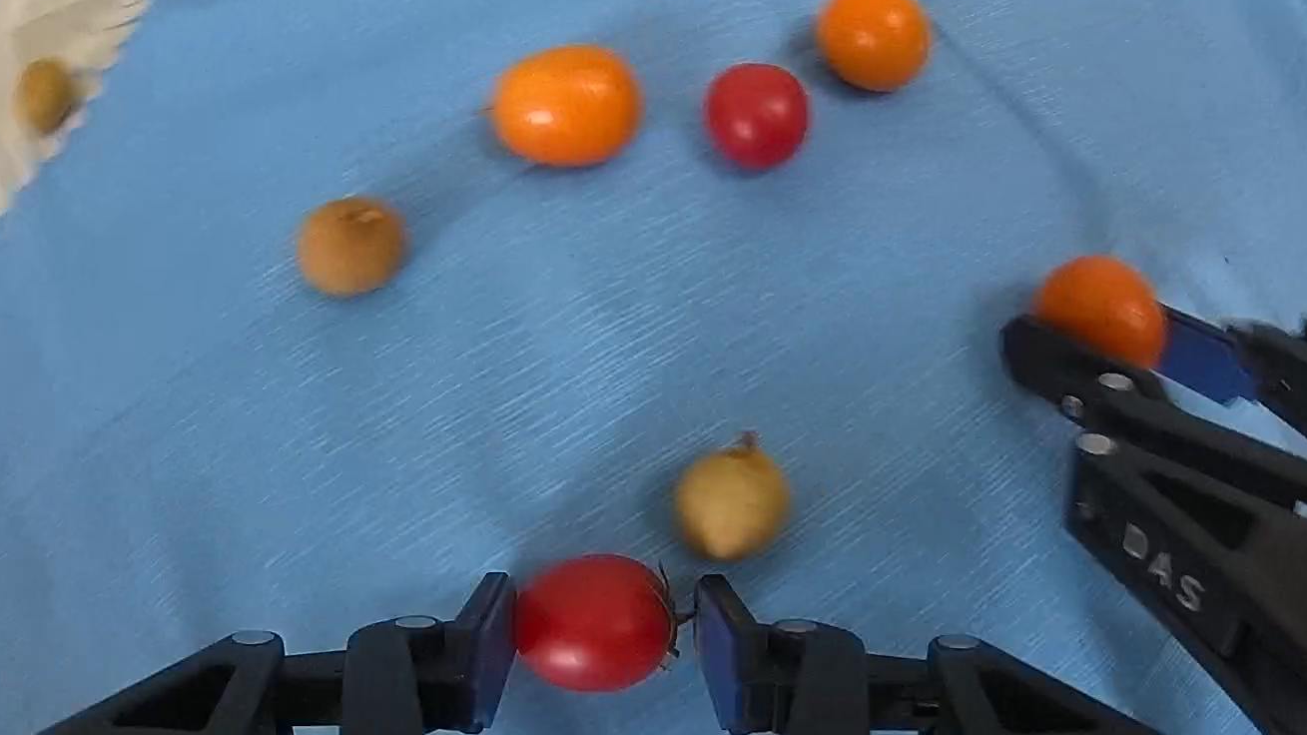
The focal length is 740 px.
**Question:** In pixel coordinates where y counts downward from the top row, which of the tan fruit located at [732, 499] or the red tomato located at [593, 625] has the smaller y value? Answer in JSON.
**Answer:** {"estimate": "the tan fruit"}

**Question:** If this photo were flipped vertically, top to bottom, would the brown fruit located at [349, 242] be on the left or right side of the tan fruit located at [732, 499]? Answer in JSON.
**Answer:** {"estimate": "left"}

